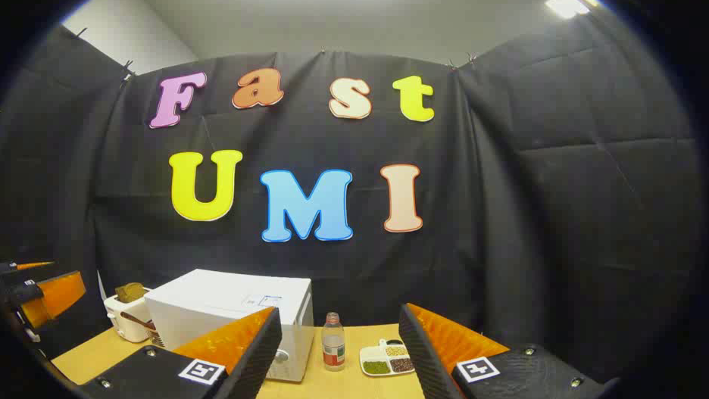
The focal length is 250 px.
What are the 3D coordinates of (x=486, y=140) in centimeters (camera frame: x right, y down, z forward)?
(55.7, -28.4, 88.5)

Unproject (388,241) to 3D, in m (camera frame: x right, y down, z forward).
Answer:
(0.136, 0.187, 0.928)

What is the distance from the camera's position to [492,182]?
2.752ft

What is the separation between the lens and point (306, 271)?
870 millimetres

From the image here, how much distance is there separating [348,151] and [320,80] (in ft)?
1.305

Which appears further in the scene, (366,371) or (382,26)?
(382,26)

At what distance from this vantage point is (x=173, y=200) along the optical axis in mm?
782

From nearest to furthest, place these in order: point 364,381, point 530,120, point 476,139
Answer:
point 364,381 → point 530,120 → point 476,139

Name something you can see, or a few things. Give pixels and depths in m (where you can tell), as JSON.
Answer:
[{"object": "microwave oven", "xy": [231, 317]}, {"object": "small bottle", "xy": [333, 343], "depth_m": 0.496}]

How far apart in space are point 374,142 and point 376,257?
1.701 ft

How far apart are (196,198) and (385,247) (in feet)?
2.565

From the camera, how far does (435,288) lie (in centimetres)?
93.9

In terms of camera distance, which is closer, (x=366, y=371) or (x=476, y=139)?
(x=366, y=371)

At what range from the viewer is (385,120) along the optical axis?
973 mm

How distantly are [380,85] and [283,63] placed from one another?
1.517 feet

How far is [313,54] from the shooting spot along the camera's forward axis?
0.951 meters

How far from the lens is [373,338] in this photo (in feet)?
2.232

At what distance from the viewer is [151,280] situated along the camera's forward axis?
716 mm
